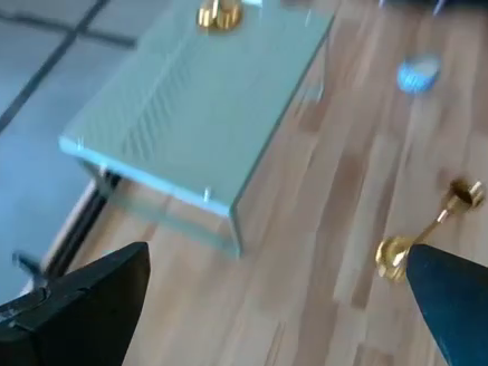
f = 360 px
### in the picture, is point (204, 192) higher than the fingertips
yes

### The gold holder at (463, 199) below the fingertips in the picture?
no

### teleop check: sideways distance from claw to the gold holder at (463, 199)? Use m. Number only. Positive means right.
0.180

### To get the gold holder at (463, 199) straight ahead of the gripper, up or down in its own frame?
down

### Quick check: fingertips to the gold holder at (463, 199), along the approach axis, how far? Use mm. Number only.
203

